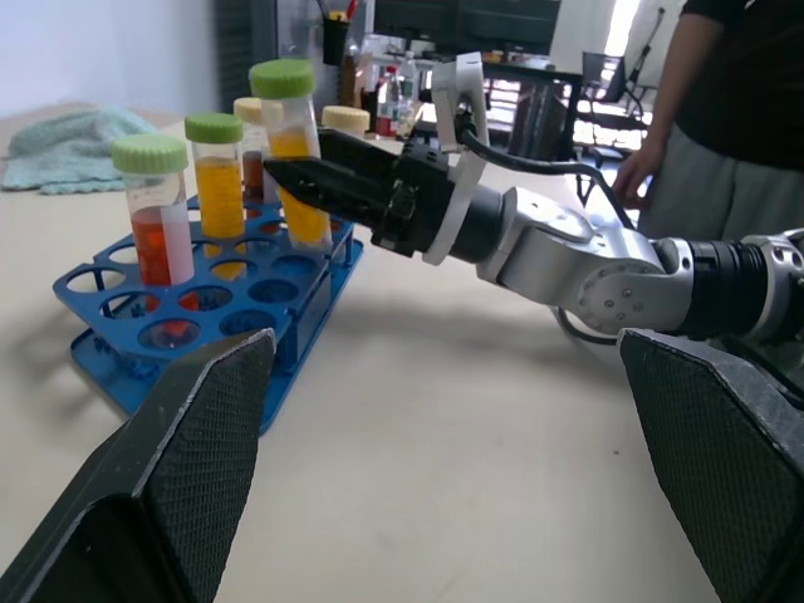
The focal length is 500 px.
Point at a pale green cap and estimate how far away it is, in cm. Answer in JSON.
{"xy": [210, 128], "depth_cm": 29.2}
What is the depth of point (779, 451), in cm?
6.1
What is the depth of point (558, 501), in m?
0.23
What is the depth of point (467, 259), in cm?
31.5
